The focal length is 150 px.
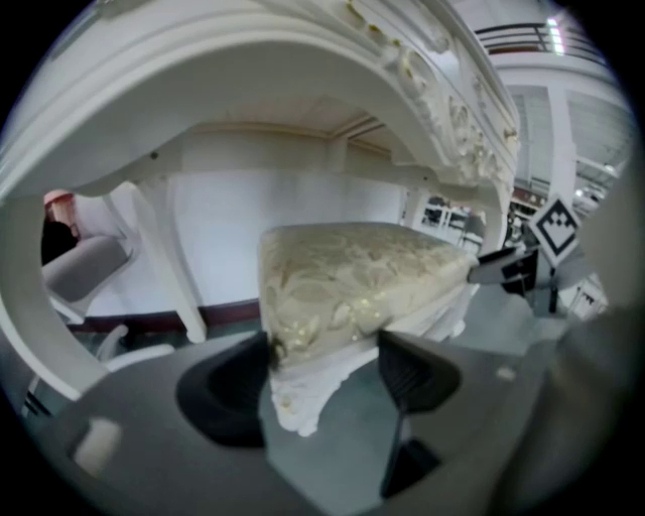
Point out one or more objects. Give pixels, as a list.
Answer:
- cream-and-gold cushioned stool [352, 271]

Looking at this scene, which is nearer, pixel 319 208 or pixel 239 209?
pixel 239 209

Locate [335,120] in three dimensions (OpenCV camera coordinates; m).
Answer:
(0.024, -0.292, 0.253)

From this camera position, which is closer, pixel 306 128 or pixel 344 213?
pixel 306 128

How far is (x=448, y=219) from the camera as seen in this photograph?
12.101 feet

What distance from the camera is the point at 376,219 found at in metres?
0.602

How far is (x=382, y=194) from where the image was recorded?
550mm

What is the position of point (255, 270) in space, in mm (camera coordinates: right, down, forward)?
(-235, 38, 498)

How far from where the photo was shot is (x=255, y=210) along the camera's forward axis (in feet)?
1.338

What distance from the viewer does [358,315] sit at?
0.081 m

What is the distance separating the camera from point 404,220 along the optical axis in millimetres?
631

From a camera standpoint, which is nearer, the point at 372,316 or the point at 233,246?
the point at 372,316

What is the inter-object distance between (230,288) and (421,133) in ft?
1.975

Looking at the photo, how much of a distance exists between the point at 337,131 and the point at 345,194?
21.1 centimetres

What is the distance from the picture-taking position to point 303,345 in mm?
68

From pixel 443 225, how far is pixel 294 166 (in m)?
5.136

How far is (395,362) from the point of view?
6.7cm

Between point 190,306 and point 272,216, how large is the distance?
1.283ft
